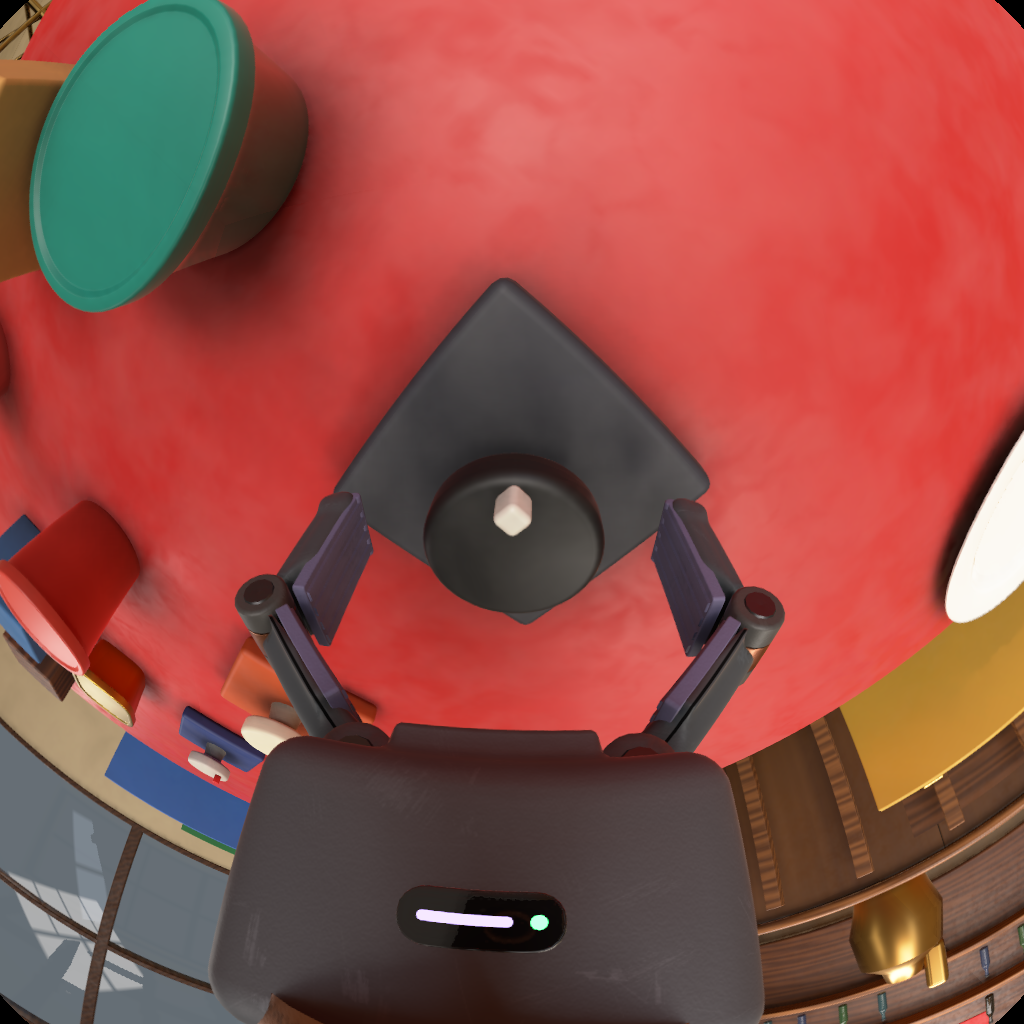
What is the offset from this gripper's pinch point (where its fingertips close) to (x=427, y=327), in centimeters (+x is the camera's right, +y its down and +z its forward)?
(-3.0, -6.9, 0.2)

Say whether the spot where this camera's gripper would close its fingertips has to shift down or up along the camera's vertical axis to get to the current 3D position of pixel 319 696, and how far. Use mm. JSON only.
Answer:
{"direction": "down", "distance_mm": 32}

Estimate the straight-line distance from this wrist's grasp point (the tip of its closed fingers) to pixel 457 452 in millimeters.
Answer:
33

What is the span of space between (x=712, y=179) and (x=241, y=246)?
17.3 cm

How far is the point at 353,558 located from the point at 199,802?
1129 mm

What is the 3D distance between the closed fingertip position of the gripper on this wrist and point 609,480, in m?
0.041

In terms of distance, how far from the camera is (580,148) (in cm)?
10.0

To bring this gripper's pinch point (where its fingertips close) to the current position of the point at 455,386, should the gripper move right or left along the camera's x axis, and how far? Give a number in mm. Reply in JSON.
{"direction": "left", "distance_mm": 18}

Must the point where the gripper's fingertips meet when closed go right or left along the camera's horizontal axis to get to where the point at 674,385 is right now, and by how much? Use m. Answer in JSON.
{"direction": "right", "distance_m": 0.061}

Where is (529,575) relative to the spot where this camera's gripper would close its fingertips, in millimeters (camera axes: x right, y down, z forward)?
(6, 15, -6)

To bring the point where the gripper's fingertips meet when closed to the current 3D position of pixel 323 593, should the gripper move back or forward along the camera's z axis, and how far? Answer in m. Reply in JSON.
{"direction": "back", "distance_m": 0.032}

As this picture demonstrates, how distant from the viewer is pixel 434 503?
0.396 ft

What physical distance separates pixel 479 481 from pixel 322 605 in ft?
0.177

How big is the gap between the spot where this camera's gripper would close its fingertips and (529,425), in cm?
3.4

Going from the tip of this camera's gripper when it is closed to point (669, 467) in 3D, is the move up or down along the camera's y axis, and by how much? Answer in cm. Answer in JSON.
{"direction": "up", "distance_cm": 2.0}

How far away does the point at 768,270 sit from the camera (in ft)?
0.384

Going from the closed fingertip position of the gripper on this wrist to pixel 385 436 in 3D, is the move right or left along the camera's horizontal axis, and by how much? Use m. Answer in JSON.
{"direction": "left", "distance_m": 0.045}

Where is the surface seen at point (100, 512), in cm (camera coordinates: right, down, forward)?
(-27.6, 0.0, 18.9)

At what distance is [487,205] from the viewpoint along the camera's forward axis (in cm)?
11.4

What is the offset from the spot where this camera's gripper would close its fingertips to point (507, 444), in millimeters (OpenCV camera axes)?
(-1, -27, 8)
